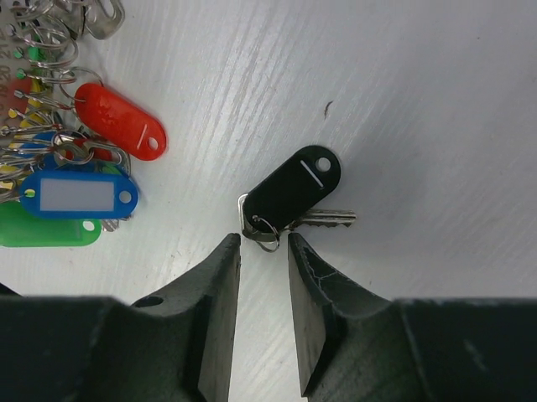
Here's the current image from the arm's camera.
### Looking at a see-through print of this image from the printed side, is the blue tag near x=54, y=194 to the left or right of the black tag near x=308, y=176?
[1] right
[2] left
2

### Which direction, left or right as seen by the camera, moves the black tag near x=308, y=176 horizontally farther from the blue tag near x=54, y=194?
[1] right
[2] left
1

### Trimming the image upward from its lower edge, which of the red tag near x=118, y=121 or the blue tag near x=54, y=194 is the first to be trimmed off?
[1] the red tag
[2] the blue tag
2

